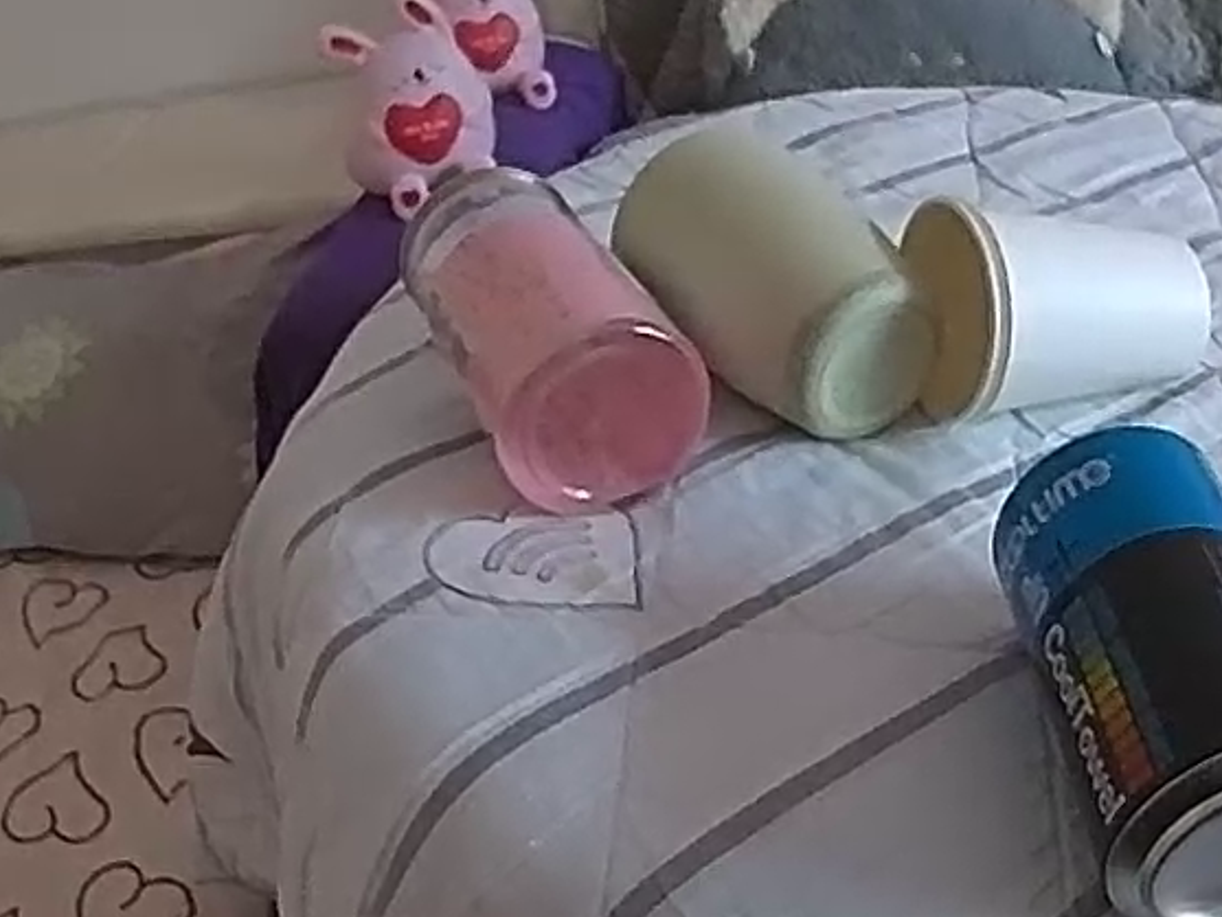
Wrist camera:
Q: How much distance separates the camera from the pink cup at pixel [586, 395]? Reply in plain English.
A: Close to 397 millimetres.
Q: gripper aperture needed for the pink cup at pixel [586, 395]? Reply in plain English.
A: Just about 60 millimetres.
Q: Say how far the pink cup at pixel [586, 395] is from the white paper cup at pixel [1038, 306]. Reply in plain English.
A: It's about 142 millimetres.
